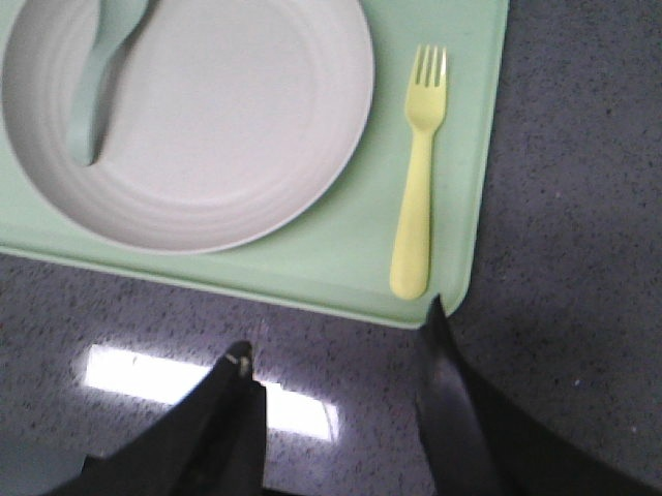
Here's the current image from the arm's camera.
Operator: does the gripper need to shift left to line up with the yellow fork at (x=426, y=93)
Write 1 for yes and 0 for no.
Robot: 0
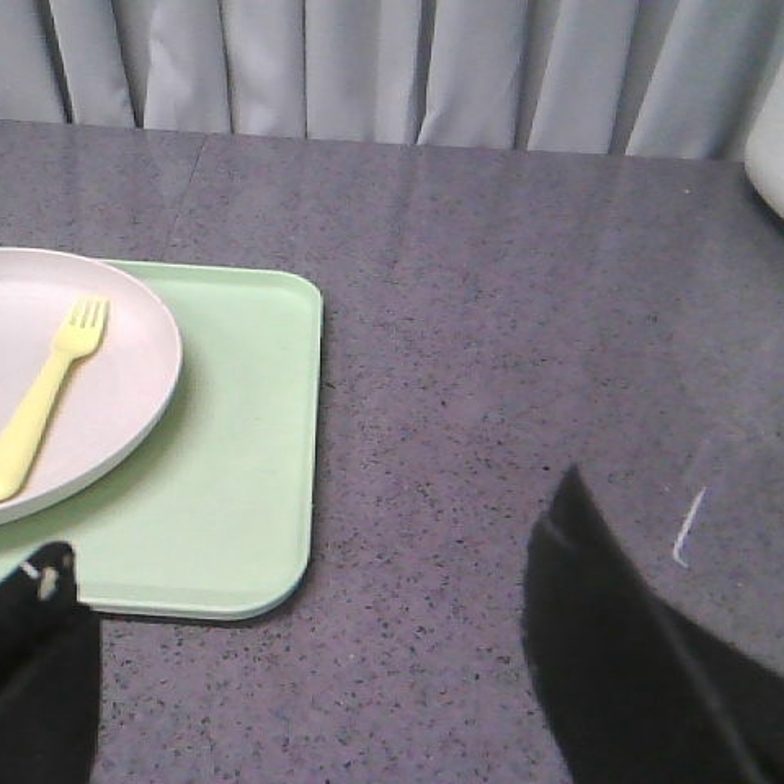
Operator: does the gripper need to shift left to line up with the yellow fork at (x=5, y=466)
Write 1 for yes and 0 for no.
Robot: 1
